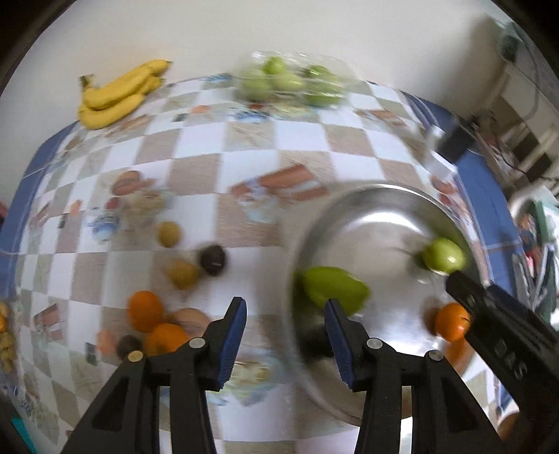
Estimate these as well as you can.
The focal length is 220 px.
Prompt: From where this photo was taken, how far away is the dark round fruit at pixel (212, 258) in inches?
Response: 6.8

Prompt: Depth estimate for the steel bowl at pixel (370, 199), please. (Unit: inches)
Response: 7.9

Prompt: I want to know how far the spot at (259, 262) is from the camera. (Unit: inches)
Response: 7.6

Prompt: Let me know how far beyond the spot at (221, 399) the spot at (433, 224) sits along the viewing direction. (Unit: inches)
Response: 2.3

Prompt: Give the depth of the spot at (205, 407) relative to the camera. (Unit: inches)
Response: 2.0

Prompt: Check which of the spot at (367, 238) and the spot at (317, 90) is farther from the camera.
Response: spot at (317, 90)

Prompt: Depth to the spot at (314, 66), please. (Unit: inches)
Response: 11.1

